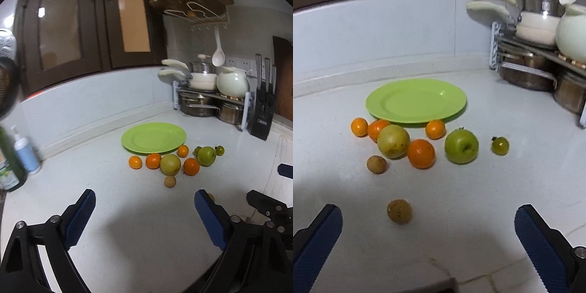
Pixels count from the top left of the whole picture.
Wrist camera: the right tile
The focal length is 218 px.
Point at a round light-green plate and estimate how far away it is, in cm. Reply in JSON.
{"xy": [416, 101], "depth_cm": 48.9}
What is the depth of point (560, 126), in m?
0.41
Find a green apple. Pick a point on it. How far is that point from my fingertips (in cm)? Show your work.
Where the fingertips would meet: pixel (430, 201), depth ≈ 12.9 cm
Green apple: pixel (460, 146), depth ≈ 29.9 cm
Ahead = object depth − fingertip depth = 29.9 − 12.9 = 17.0 cm
Right of the fingertips ≈ 4.4 cm
Down from the fingertips ≈ -3.0 cm
Distance = √(ahead² + right² + down²) = √(17.0² + 4.4² + (-3.0)²) = 17.8 cm
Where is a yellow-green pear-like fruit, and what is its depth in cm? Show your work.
Location: (393, 141)
Edge pixels: (388, 158), (398, 125)
Size in pixels = √((398 − 388)² + (158 − 125)²) = 34 px
Real size ≈ 5.0 cm
Depth = focal length × real size ÷ size in pixels = 218 × 5.0 ÷ 34 = 32.1 cm
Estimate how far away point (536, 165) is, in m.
0.32
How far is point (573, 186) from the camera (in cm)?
27.2
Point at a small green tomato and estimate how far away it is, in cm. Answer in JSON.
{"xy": [500, 144], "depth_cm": 32.7}
